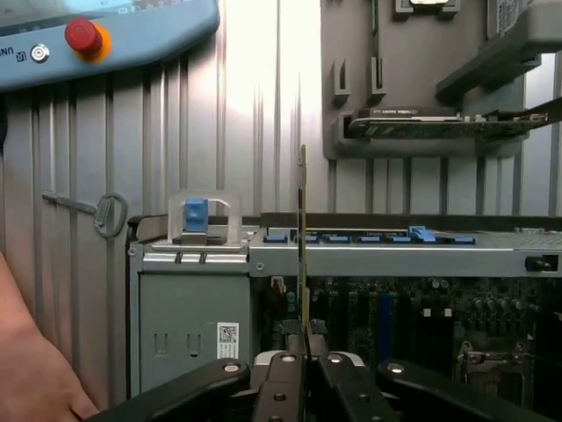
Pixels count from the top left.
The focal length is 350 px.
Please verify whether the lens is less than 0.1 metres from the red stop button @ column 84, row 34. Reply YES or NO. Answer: NO.
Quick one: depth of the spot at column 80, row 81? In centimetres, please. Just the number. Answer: 36.3
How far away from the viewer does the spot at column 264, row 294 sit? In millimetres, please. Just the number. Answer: 288
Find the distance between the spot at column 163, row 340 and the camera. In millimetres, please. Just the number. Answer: 207
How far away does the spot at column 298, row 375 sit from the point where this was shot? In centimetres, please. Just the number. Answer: 9.4
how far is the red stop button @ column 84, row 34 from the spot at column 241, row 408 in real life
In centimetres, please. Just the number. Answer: 34.3
